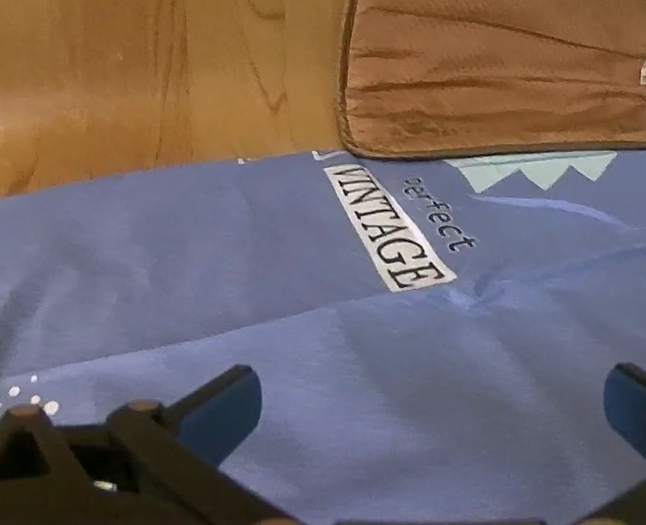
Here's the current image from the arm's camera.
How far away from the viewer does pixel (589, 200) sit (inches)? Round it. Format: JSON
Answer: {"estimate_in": 14}
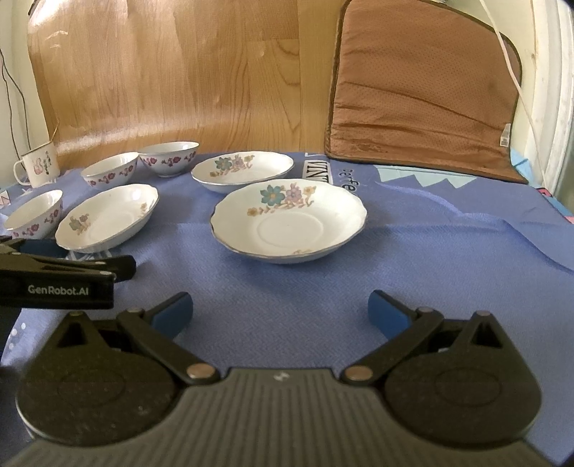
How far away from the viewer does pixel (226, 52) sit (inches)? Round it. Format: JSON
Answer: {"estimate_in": 15}
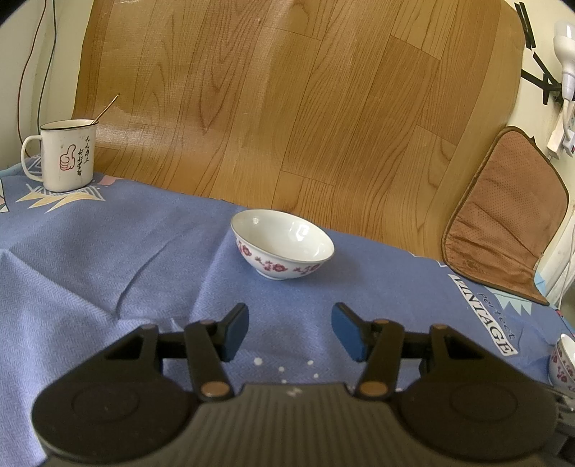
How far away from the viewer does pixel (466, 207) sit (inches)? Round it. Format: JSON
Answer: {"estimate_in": 16}
